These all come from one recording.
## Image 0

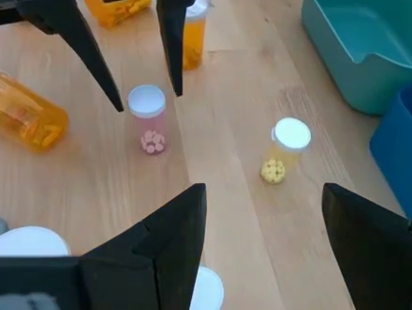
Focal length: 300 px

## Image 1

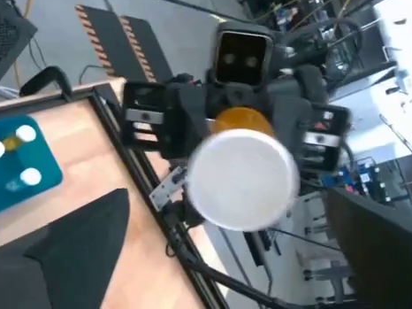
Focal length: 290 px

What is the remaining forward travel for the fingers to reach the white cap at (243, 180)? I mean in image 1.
Something like 0.8 cm.
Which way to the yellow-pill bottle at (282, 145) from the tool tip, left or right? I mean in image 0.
Right for the yellow-pill bottle at (282, 145).
